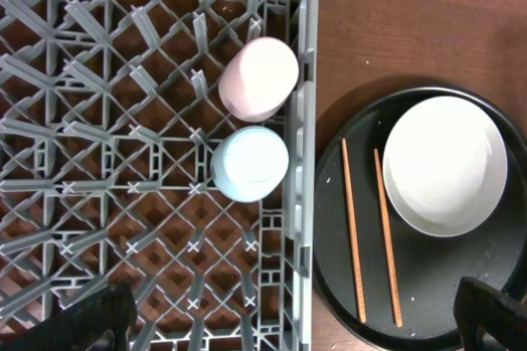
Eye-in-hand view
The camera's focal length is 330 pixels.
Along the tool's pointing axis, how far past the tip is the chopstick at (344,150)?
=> 32.3 centimeters ahead.
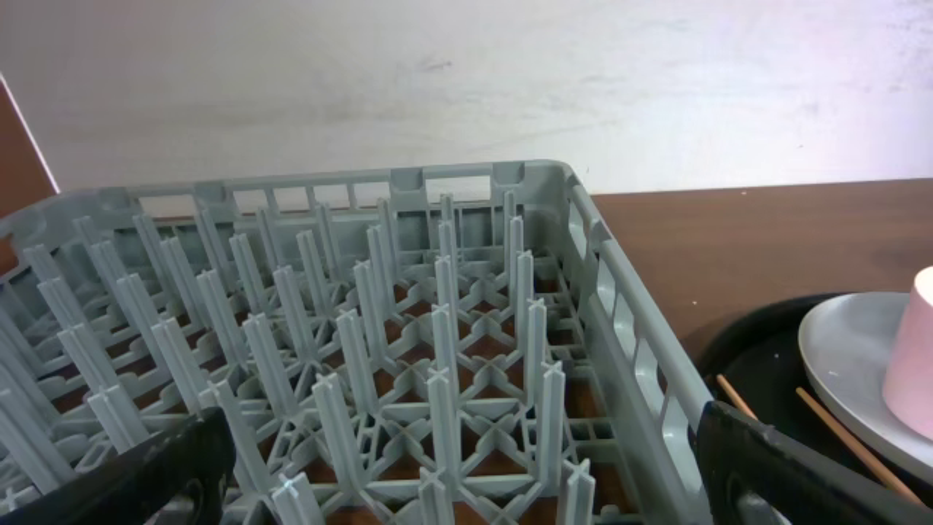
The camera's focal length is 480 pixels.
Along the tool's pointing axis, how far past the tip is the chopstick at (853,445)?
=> 12.5 centimeters ahead.
